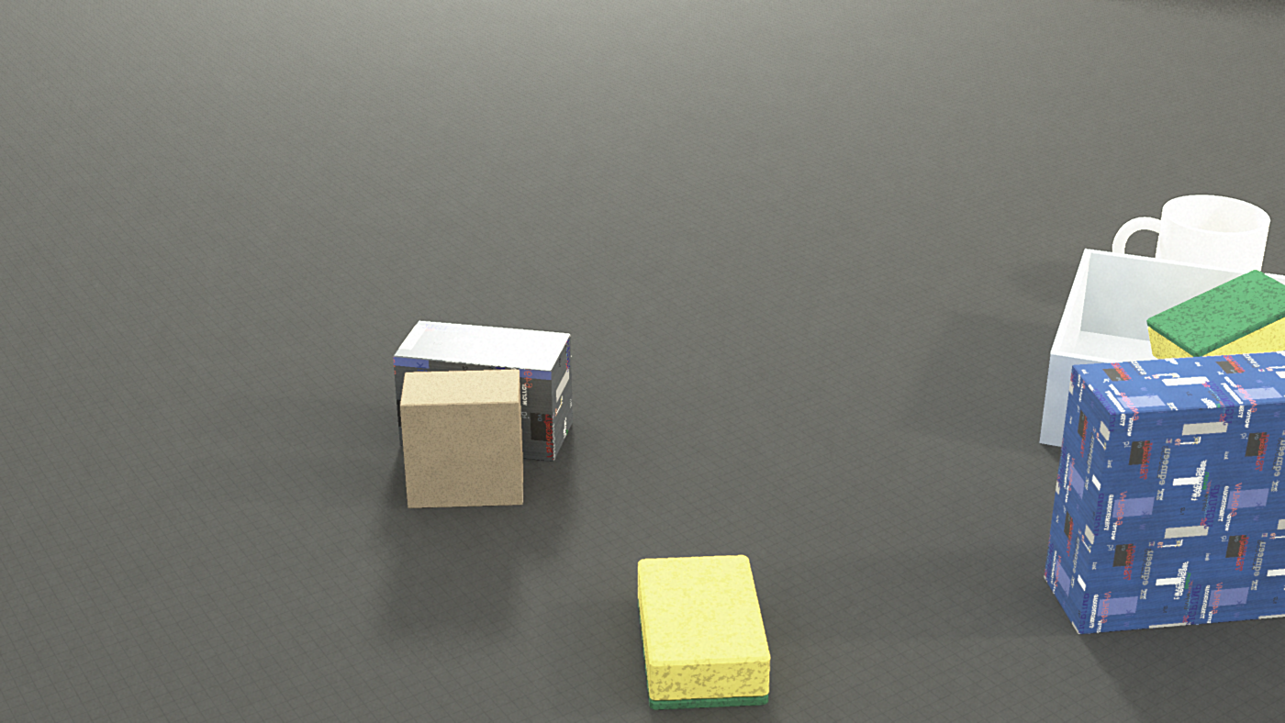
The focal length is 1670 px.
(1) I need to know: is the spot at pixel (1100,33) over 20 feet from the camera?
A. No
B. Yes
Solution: A. No
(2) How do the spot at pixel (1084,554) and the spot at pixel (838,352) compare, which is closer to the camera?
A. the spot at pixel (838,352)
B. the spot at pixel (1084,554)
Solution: B. the spot at pixel (1084,554)
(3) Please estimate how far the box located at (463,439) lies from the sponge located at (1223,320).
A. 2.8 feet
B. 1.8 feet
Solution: B. 1.8 feet
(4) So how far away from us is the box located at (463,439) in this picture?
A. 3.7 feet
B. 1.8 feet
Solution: A. 3.7 feet
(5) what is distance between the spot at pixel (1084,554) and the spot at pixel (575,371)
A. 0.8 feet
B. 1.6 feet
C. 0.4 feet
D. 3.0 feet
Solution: B. 1.6 feet
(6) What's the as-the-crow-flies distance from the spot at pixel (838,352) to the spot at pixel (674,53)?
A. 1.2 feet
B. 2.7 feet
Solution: B. 2.7 feet
